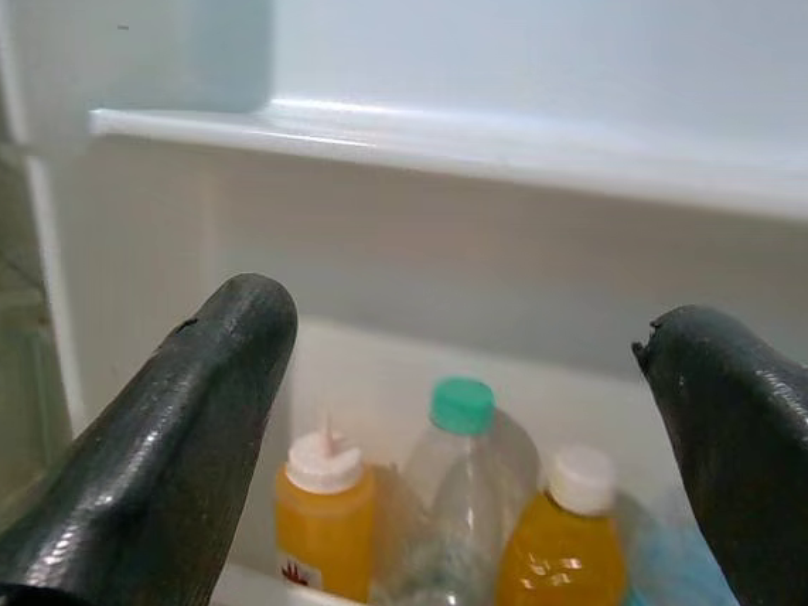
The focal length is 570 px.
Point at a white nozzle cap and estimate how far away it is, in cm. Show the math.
Position in the image: (582, 477)
Edge pixels: (580, 514), (584, 446)
Span in pixels = √((584 - 580)² + (514 - 446)²) = 68 px
Physical span ≈ 2.8 cm
Distance = focal length · physical span / span in pixels = 570 · 2.8 / 68 = 23.5 cm
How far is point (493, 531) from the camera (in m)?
0.26
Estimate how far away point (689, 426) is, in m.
0.09
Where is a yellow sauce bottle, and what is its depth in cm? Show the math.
Position in the image: (559, 584)
Edge pixels: (512, 537), (625, 569)
Span in pixels = √((625 - 512)² + (569 - 537)²) = 117 px
Physical span ≈ 4.9 cm
Distance = focal length · physical span / span in pixels = 570 · 4.9 / 117 = 23.9 cm
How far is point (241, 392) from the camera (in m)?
0.08
